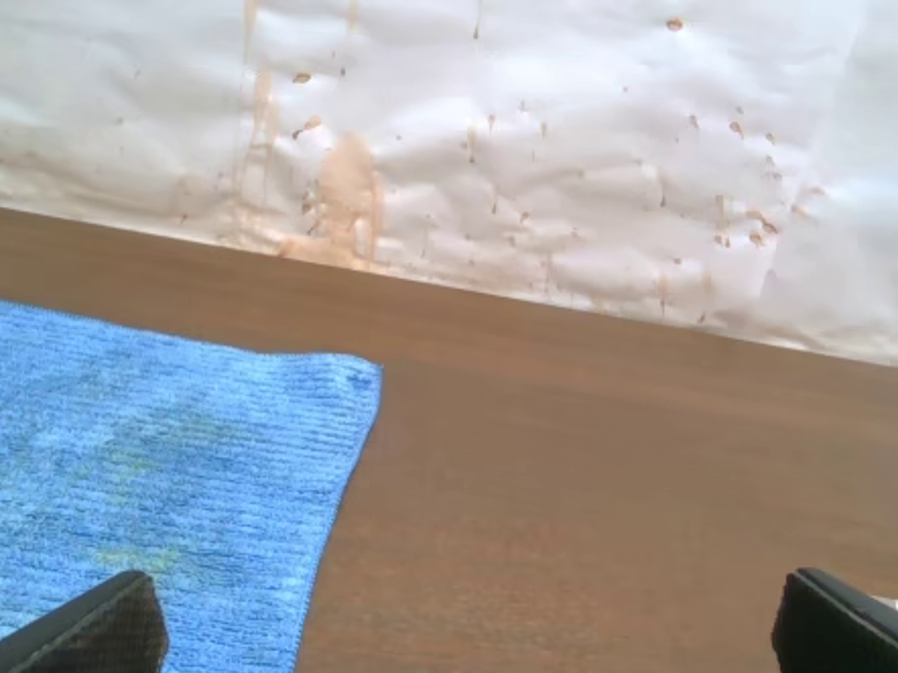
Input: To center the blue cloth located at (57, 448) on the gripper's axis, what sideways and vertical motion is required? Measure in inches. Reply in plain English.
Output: You'd move 8.8 inches left and 4.7 inches down.
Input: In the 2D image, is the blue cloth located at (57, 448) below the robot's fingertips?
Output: No.
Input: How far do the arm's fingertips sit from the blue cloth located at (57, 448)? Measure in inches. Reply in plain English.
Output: About 12.9 inches.
